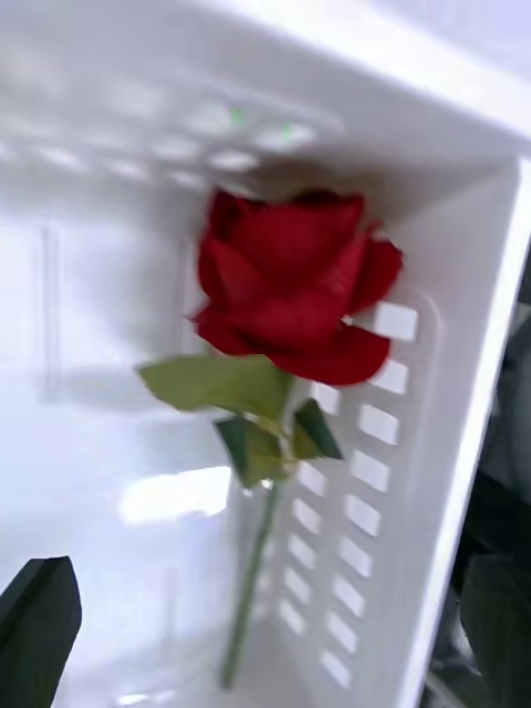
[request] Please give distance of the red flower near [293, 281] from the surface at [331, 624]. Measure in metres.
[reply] 0.197
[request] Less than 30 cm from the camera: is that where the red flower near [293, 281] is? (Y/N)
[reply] Y
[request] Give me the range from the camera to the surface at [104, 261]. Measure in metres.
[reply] 0.184
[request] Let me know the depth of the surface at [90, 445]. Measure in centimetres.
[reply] 20.2
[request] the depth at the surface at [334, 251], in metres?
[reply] 0.162
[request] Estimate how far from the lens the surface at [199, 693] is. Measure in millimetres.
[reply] 279
